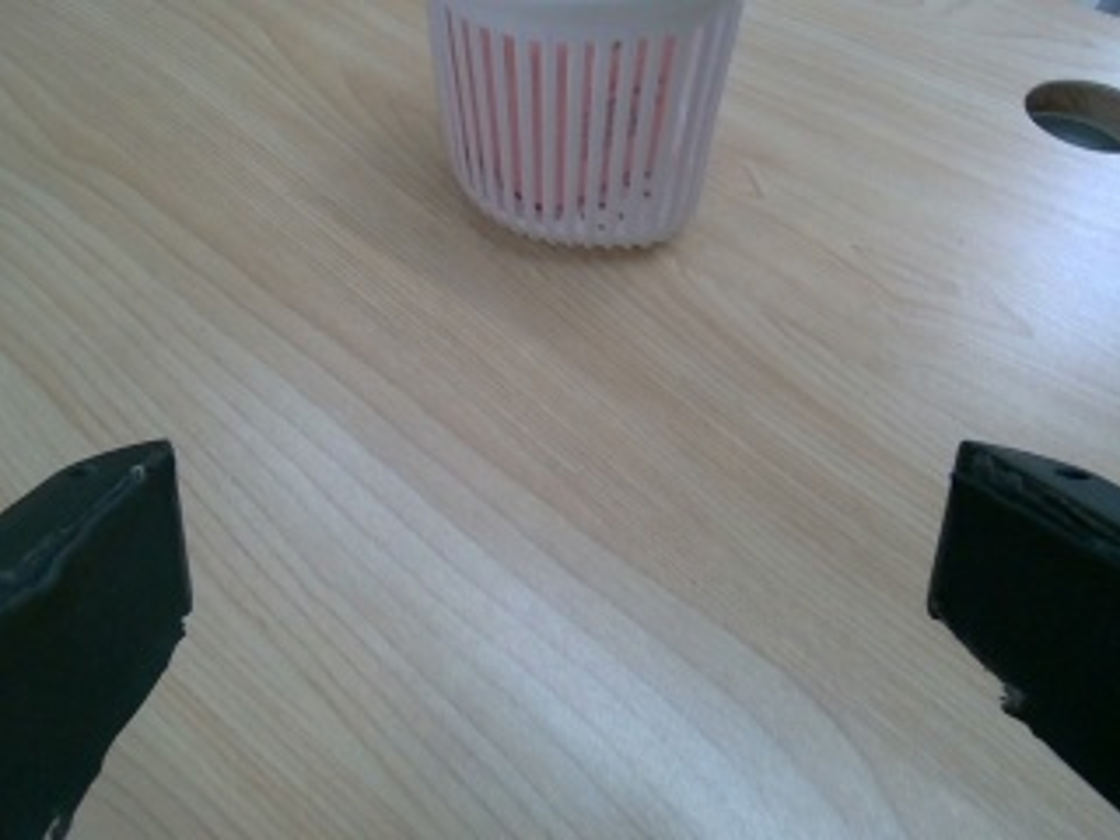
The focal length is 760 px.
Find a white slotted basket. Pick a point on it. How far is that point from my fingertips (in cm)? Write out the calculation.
Where the fingertips would meet: pixel (548, 477), depth ~ 11.2 cm
White slotted basket: pixel (579, 78), depth ~ 20.2 cm
Ahead = object depth - fingertip depth = 20.2 - 11.2 = 9.0 cm
Right of the fingertips ~ 1.6 cm
Down from the fingertips ~ -10.0 cm
Total distance = sqrt(ahead**2 + right**2 + down**2) = sqrt(9.0**2 + 1.6**2 + (-10.0)**2) = 13.5 cm
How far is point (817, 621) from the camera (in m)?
0.189
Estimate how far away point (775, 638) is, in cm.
18.6
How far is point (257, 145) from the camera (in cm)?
30.5
